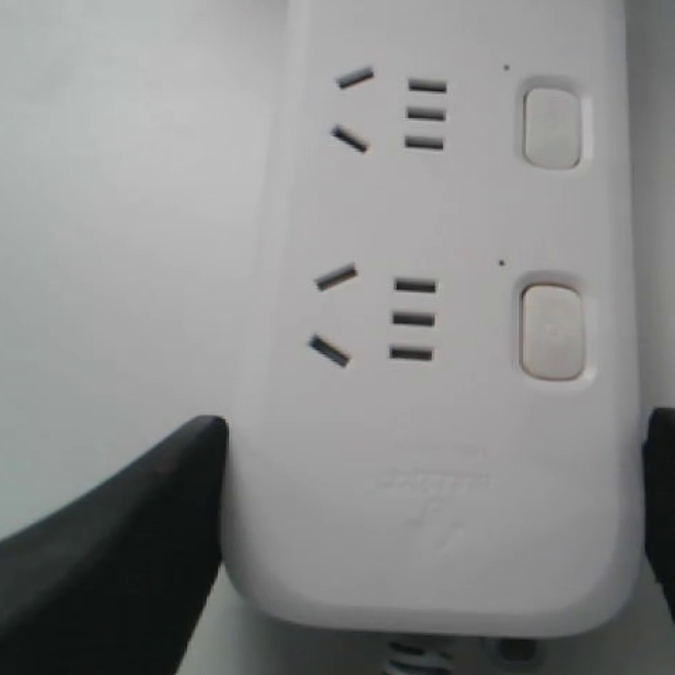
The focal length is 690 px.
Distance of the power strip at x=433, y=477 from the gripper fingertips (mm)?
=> It measures 10 millimetres.
